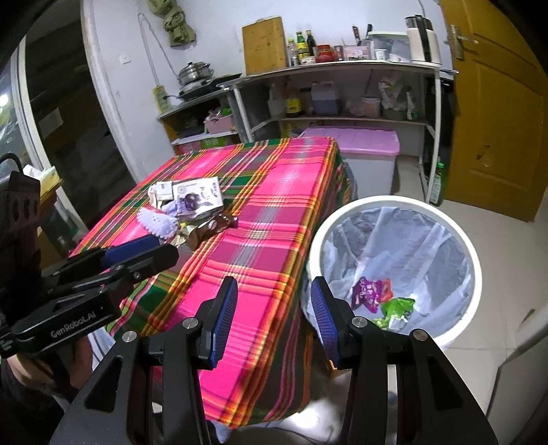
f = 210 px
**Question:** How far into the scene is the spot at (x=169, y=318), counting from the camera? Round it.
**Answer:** 8 in

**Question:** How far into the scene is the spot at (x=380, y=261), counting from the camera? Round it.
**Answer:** 14 in

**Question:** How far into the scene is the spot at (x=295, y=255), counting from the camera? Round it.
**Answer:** 9 in

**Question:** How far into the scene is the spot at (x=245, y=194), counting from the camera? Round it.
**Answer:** 14 in

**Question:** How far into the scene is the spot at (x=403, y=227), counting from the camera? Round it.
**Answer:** 12 in

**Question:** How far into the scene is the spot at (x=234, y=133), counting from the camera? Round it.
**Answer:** 44 in

